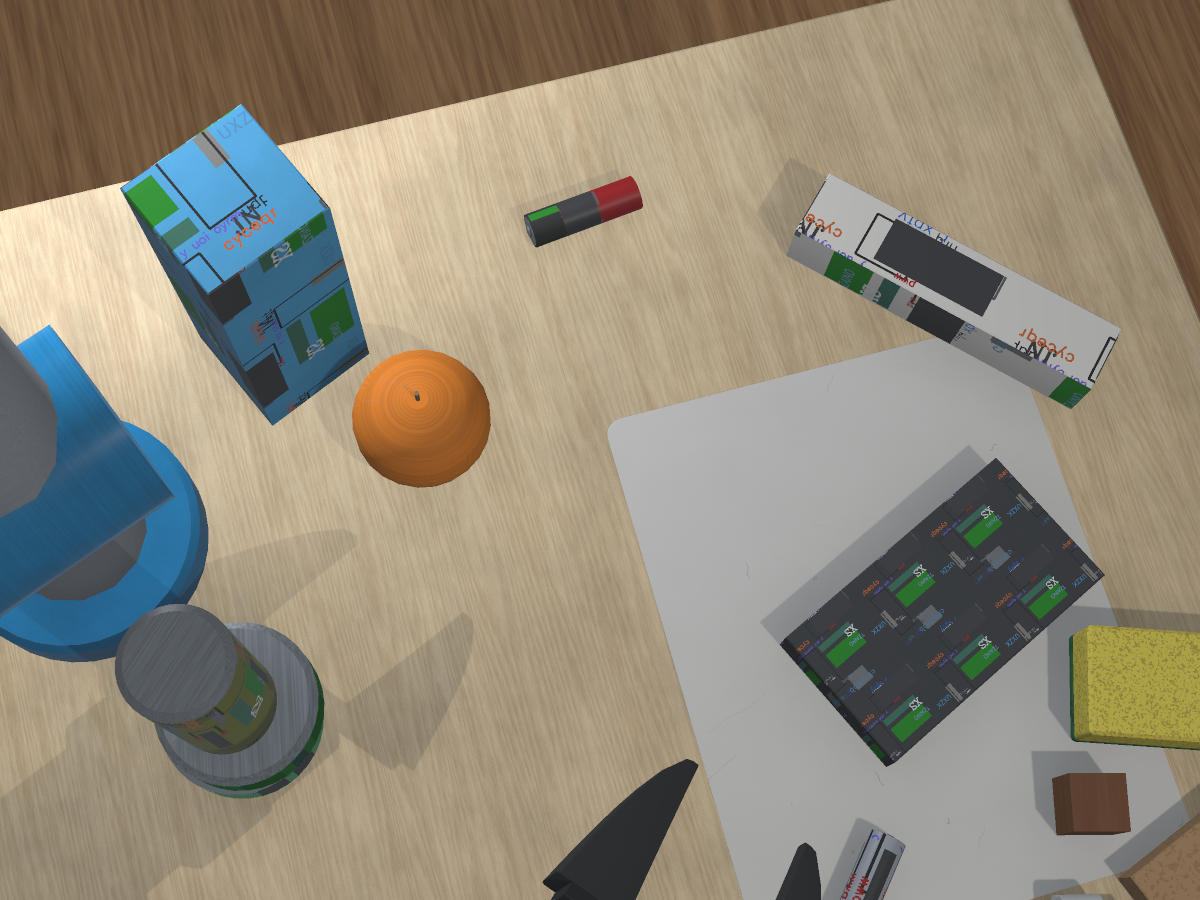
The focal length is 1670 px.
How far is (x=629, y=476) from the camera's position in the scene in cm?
97.7

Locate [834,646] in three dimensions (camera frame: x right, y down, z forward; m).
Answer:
(0.130, 0.109, 0.928)

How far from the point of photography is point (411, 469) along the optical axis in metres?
0.918

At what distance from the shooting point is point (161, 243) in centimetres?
80.3

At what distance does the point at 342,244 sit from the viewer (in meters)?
1.011

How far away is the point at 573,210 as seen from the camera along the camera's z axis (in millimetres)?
1001

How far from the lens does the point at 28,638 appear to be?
0.901m

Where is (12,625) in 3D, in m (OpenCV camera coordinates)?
(-0.318, 0.095, 0.903)

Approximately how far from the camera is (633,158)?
1036 mm

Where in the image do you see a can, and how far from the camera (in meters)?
[195, 679], 0.731 meters

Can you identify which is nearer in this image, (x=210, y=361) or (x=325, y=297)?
(x=325, y=297)

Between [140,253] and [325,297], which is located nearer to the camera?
[325,297]

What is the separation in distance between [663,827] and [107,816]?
1.324 ft

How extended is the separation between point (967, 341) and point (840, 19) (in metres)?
0.234

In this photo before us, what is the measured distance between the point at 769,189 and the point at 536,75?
84.6 centimetres

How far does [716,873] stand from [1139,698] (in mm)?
251

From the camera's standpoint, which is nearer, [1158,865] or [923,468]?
[1158,865]

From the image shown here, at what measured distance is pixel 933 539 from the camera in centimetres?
94.8
